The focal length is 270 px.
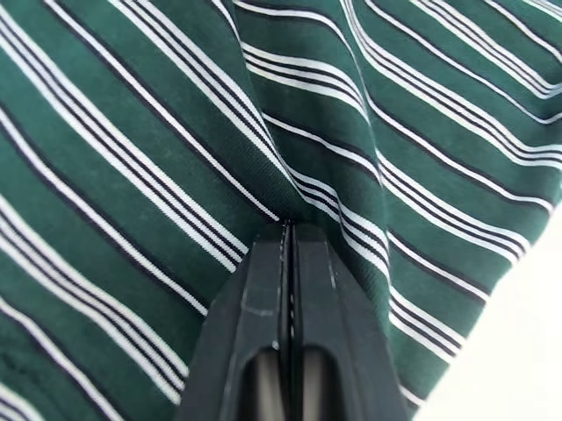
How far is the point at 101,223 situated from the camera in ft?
0.28

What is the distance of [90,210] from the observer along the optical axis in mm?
86

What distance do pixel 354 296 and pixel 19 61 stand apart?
0.13 meters

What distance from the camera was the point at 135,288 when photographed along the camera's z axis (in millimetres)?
85

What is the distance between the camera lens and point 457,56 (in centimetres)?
12.2

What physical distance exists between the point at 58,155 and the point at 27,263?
36 mm

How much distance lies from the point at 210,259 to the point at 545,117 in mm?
157

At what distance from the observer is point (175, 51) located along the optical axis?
94 millimetres

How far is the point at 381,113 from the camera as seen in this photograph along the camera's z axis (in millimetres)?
111

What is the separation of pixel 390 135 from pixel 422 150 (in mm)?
14

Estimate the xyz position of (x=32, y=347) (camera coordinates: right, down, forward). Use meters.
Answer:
(-0.084, 0.042, 0.088)

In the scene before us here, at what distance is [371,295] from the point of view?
0.08 meters

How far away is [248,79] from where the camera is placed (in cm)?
9.4

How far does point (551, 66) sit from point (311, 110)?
0.435 ft

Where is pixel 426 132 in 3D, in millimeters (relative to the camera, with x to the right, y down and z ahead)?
(58, -37, 110)

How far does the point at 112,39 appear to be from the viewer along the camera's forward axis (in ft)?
0.30

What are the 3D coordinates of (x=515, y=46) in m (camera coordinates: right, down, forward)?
(0.112, -0.085, 0.127)
